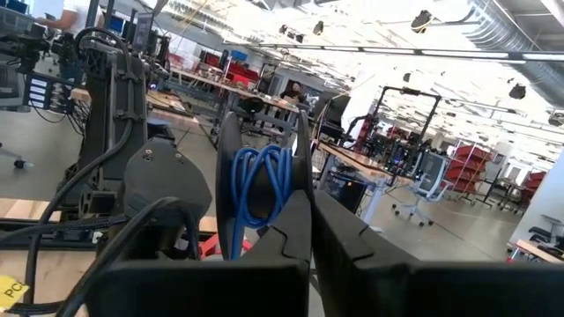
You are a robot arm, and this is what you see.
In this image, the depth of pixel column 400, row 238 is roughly 3525 mm.
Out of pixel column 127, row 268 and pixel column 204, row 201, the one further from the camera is pixel column 204, row 201.
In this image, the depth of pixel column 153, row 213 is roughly 206 mm.
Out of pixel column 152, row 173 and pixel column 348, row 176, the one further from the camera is pixel column 348, row 176.
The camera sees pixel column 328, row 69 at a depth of 5357 mm.
